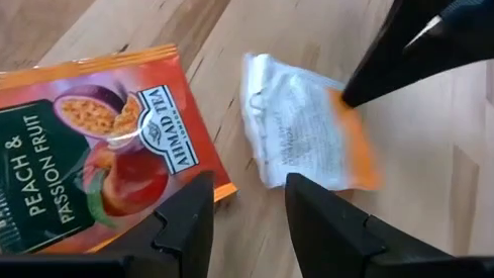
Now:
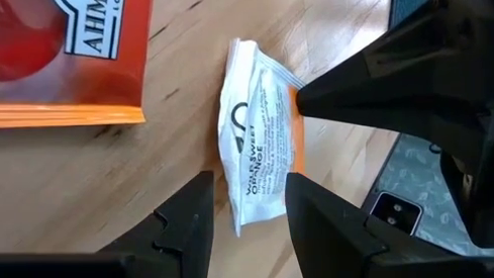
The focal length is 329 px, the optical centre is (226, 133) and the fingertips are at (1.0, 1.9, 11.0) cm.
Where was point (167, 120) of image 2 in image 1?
[254, 182]
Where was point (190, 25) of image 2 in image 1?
[235, 117]
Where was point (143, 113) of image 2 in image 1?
[234, 185]
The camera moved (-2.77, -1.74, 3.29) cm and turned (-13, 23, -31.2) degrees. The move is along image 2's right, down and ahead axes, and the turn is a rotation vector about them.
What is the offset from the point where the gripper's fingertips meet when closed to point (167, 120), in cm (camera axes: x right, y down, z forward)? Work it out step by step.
Same point in image 1: (254, 182)
Lens distortion: small
Corrected for the turn = (254, 182) rotated by (13, -23, 31.2) degrees = (114, 81)
Shift in x = 114 - 167 = -53 px
Pixels from centre = 114 - 226 = -112 px
Depth = (focal length * move right - pixels from centre * move ahead) / shift = (329 * (-2.77) - (-112) * 3.29) / (-53) = (-911.33 - (-368.48)) / (-53) = -542.85 / (-53) = 10.2 cm
Right of the camera = (x - centre x) * depth / focal length = (167 - 226) * 10.2 / 329 = -1.8 cm
Down from the camera = (y - centre y) * depth / focal length = (120 - 133) * 10.2 / 329 = -0.4 cm
Offset = (right, down, depth) - fingertips = (-1.8, -0.4, 10.2) - (1.0, 1.9, 11.0) = (-2.8, -2.3, -0.8) cm
Would closing now pinch that exact spot? no
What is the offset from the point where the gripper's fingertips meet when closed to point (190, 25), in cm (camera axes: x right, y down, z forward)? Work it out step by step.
Same point in image 1: (235, 117)
Lens distortion: small
Corrected for the turn = (235, 117) rotated by (13, -23, 31.2) degrees = (131, 9)
Shift in x = 131 - 190 = -59 px
Pixels from centre = 131 - 226 = -95 px
Depth = (focal length * move right - pixels from centre * move ahead) / shift = (329 * (-2.77) - (-95) * 3.29) / (-59) = (-911.33 - (-312.55)) / (-59) = -598.78 / (-59) = 10.1 cm
Right of the camera = (x - centre x) * depth / focal length = (190 - 226) * 10.1 / 329 = -1.1 cm
Down from the camera = (y - centre y) * depth / focal length = (25 - 133) * 10.1 / 329 = -3.3 cm
Offset = (right, down, depth) - fingertips = (-1.1, -3.3, 10.1) - (1.0, 1.9, 11.0) = (-2.1, -5.2, -0.9) cm
Would closing now pinch that exact spot? no
